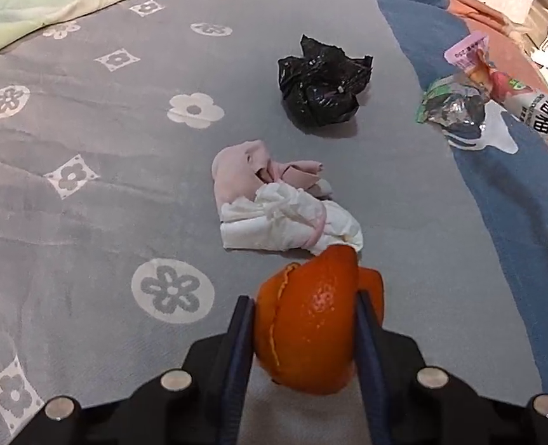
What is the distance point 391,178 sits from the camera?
290 mm

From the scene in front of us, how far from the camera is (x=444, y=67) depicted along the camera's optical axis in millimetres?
395

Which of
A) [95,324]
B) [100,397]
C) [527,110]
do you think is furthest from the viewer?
[527,110]

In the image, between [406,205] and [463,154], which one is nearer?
[406,205]

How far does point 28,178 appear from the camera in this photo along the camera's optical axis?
0.827 feet

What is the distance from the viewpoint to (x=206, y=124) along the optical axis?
30.3 centimetres

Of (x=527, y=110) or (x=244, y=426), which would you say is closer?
(x=244, y=426)

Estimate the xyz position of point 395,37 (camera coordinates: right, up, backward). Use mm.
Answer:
(148, 230, -430)

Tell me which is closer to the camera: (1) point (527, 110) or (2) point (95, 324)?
(2) point (95, 324)

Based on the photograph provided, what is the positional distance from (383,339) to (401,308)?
5.66 inches

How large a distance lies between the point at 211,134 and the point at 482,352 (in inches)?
9.74

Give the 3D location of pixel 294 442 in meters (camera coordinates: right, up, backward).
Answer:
(0.009, -0.109, -0.171)

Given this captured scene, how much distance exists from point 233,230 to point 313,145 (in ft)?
0.386

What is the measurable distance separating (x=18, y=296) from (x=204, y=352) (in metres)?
0.172

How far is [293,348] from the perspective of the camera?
0.105 meters

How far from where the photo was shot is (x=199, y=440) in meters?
0.065

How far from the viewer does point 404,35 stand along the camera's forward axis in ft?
1.427

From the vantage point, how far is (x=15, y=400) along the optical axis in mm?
161

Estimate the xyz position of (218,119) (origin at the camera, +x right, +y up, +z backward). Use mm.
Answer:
(-46, 84, -309)

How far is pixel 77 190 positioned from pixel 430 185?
266 mm

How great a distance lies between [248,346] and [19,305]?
6.70 inches

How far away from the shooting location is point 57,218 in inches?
9.26

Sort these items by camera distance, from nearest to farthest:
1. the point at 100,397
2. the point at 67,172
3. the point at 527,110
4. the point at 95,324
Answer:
the point at 100,397
the point at 95,324
the point at 527,110
the point at 67,172
